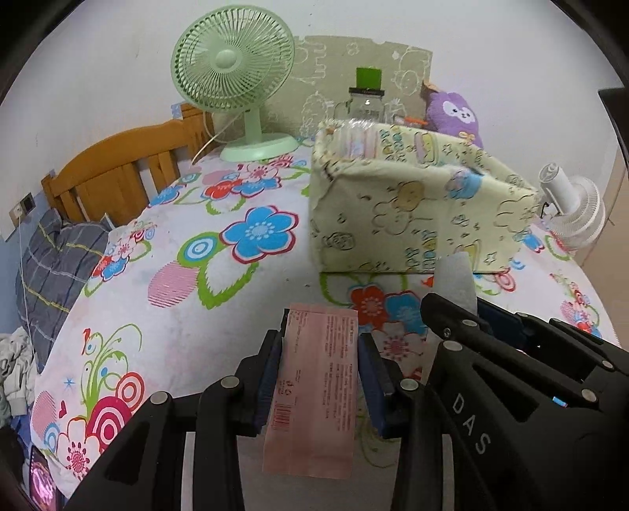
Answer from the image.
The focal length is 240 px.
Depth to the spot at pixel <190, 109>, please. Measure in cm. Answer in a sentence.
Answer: The distance from the camera to the spot at pixel <190, 109> is 43.2cm.
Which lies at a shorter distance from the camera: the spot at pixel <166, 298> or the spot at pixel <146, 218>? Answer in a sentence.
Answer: Out of the spot at pixel <166, 298> and the spot at pixel <146, 218>, closest to the camera is the spot at pixel <166, 298>.
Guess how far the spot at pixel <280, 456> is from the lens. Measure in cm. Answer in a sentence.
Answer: The camera is separated from the spot at pixel <280, 456> by 8.1cm.
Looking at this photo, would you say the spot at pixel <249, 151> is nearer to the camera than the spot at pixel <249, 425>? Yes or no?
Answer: no
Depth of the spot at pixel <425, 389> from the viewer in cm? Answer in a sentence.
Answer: By my estimate, the spot at pixel <425, 389> is 6.9cm from the camera.
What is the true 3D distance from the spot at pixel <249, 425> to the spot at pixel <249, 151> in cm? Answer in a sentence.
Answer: The distance separating the spot at pixel <249, 425> and the spot at pixel <249, 151> is roughly 46.6cm.
